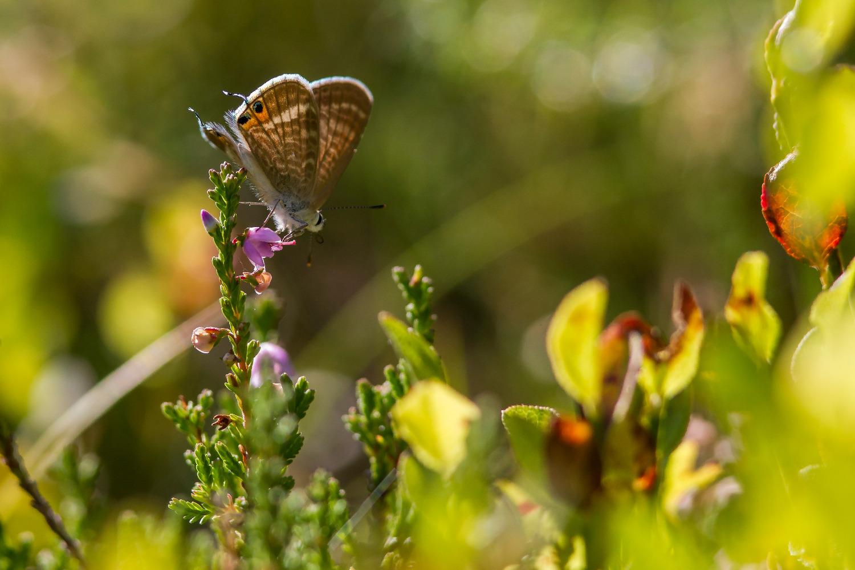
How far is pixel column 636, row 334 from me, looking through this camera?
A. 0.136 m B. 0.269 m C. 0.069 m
A
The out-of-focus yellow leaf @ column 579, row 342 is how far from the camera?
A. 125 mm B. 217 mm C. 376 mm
A
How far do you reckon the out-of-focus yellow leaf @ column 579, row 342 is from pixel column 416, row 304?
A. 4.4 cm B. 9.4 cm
A
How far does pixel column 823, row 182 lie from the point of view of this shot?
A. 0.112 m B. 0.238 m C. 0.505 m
A
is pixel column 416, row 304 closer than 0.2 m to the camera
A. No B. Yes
B
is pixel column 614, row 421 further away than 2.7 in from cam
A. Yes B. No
A
